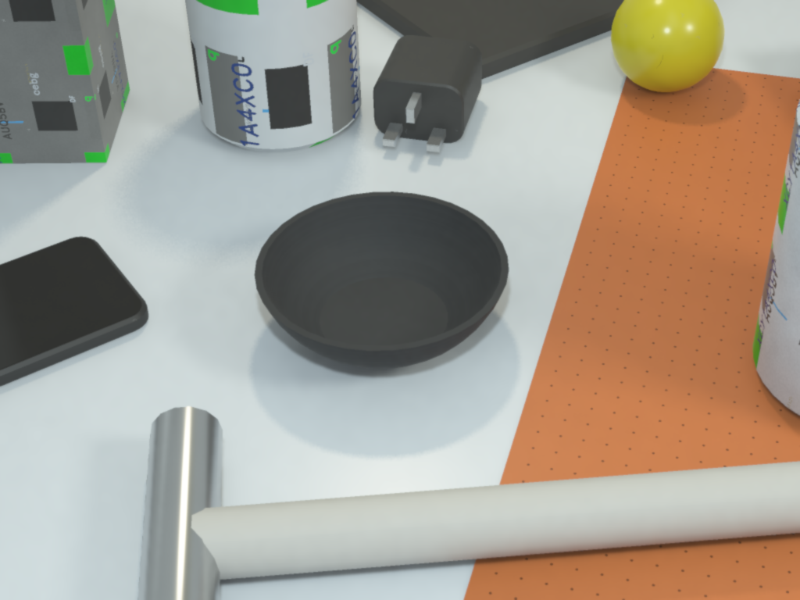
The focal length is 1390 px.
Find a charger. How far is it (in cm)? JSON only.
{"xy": [427, 91], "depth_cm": 67.1}
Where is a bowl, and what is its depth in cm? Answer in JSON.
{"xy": [381, 277], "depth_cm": 60.3}
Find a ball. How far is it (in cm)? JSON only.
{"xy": [667, 41], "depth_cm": 68.0}
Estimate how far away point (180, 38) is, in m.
0.775
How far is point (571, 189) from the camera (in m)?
0.656
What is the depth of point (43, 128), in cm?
66.9
